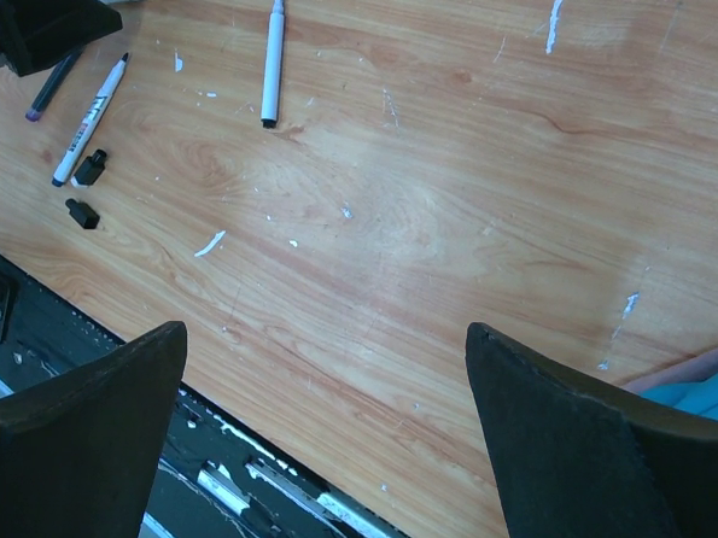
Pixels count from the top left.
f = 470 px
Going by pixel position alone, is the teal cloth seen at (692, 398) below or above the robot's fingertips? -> Below
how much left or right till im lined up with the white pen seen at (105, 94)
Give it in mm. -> Left by 174mm
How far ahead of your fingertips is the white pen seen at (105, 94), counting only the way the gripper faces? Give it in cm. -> 27.0cm
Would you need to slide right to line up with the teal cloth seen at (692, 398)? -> Yes
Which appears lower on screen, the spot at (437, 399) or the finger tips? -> The spot at (437, 399)
